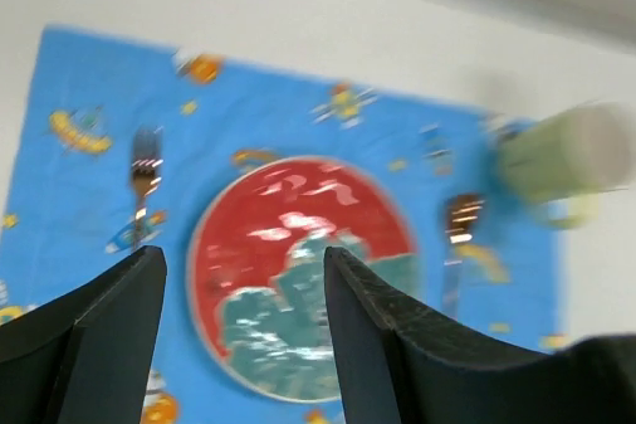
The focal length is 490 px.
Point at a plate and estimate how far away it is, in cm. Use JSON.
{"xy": [263, 235], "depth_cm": 44.5}
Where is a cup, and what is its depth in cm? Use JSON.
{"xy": [578, 154], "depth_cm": 42.4}
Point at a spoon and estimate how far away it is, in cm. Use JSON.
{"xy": [464, 208], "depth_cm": 50.6}
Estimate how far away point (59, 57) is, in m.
0.438
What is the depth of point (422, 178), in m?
0.503
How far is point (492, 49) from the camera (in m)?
0.556
